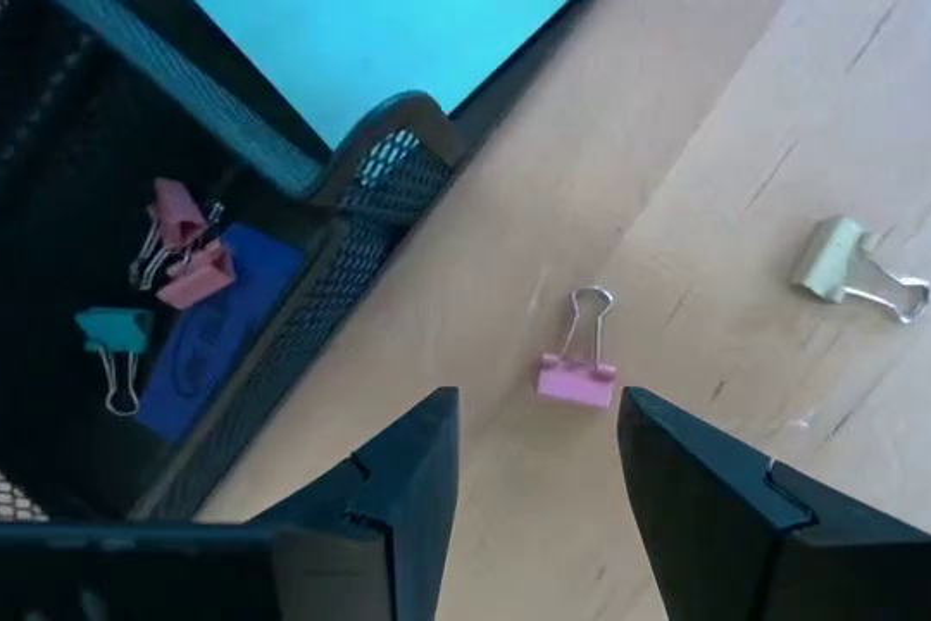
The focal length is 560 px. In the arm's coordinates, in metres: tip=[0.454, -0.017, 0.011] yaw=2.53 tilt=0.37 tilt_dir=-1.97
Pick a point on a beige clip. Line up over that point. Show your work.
Beige clip: at (850, 273)
Going straight down, the gripper lands at: (525, 403)
Offset right in the picture ≈ 0.069 m
Offset up in the picture ≈ 0.027 m
Picture right, in the arm's axes = (cos(yaw), sin(yaw)) = (cos(2.53), sin(2.53)) = (-0.819, 0.574)
Picture up, in the arm's axes = (-sin(yaw), cos(yaw)) = (-0.574, -0.819)
Move = offset right × picture right + offset up × picture up = 0.069 × (-0.819, 0.574) + 0.027 × (-0.574, -0.819) = (-0.072, 0.017) m
New position = tip + move = (0.454, -0.017) + (-0.072, 0.017) = (0.382, 0.000) m
Distance to move = √((-0.072)² + 0.017²) = 0.074 m
Already lined up (within 0.02 m)? 0.074 ≥ 0.02, so no
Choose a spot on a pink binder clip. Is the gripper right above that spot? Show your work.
Pink binder clip: at (578, 373)
Going straight down, the gripper lands at: (525, 403)
Offset right in the picture ≈ 0.011 m
Offset up in the picture ≈ 0.007 m
Picture right, in the arm's axes = (cos(yaw), sin(yaw)) = (cos(2.53), sin(2.53)) = (-0.819, 0.574)
Picture up, in the arm's axes = (-sin(yaw), cos(yaw)) = (-0.574, -0.819)
Move = offset right × picture right + offset up × picture up = 0.011 × (-0.819, 0.574) + 0.007 × (-0.574, -0.819) = (-0.013, 0.001) m
New position = tip + move = (0.454, -0.017) + (-0.013, 0.001) = (0.441, -0.016) m
Distance to move = √((-0.013)² + 0.001²) = 0.013 m
Lined up (within 0.02 m)? 0.013 < 0.02, so yes
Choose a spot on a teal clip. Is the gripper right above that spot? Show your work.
Teal clip: at (112, 337)
Going straight down, the gripper lands at: (525, 403)
Offset right in the picture ≈ -0.094 m
Offset up in the picture ≈ 0.015 m
Picture right, in the arm's axes = (cos(yaw), sin(yaw)) = (cos(2.53), sin(2.53)) = (-0.819, 0.574)
Picture up, in the arm's axes = (-sin(yaw), cos(yaw)) = (-0.574, -0.819)
Move = offset right × picture right + offset up × picture up = -0.094 × (-0.819, 0.574) + 0.015 × (-0.574, -0.819) = (0.068, -0.066) m
New position = tip + move = (0.454, -0.017) + (0.068, -0.066) = (0.522, -0.083) m
Distance to move = √(0.068² + (-0.066)²) = 0.095 m
Lined up (within 0.02 m)? 0.095 ≥ 0.02, so no
